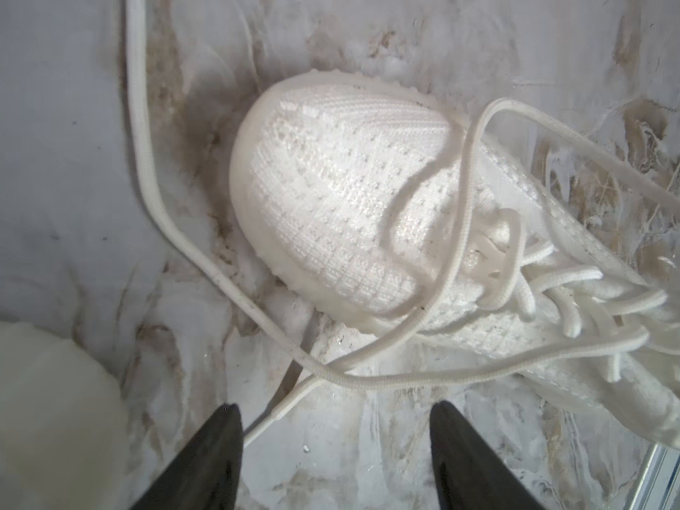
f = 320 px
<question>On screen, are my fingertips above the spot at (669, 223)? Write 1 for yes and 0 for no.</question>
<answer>0</answer>
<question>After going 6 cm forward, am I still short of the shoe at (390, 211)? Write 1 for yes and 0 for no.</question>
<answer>0</answer>
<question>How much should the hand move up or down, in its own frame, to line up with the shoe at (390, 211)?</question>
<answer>up 4.6 cm</answer>
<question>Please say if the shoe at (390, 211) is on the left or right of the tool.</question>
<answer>right</answer>
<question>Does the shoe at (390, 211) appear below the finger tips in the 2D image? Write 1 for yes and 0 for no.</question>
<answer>0</answer>
